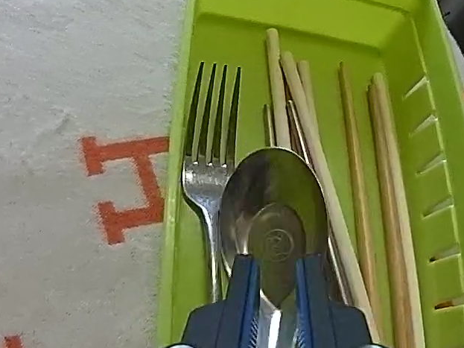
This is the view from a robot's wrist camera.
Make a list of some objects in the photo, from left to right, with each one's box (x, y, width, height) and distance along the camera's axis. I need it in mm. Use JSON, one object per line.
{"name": "metal fork", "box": [182, 63, 59, 238], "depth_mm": 178}
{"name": "wooden chopstick", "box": [266, 28, 25, 122], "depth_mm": 198}
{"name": "wooden chopstick", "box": [281, 51, 95, 287], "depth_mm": 166}
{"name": "wooden chopstick", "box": [338, 63, 50, 281], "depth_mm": 184}

